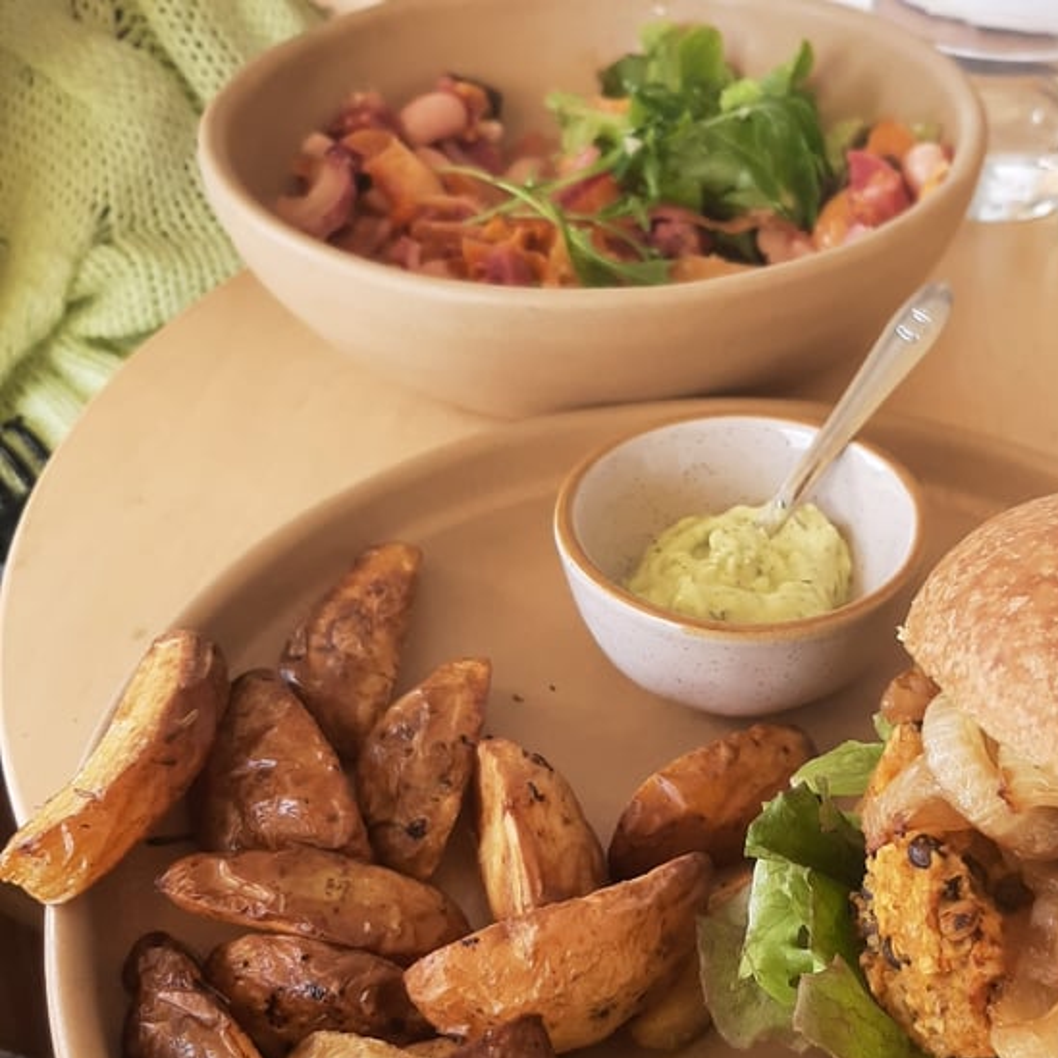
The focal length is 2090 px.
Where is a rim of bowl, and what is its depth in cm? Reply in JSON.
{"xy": [742, 631], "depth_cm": 45.4}
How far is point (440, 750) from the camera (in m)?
0.45
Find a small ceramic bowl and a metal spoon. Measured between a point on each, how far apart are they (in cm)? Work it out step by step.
Small ceramic bowl: pixel (719, 484), depth ≈ 51.6 cm
Metal spoon: pixel (864, 394), depth ≈ 49.7 cm
Offset in the image plane ≈ 3.9 cm
Depth offset = 51.6 − 49.7 = 1.9 cm
Total distance = √(offset in the image plane² + depth offset²) = √(3.9² + 1.9²) = 4.3 cm
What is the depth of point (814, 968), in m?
0.41
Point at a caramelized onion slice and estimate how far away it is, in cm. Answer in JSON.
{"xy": [1055, 979], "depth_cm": 37.9}
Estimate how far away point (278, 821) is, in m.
0.43
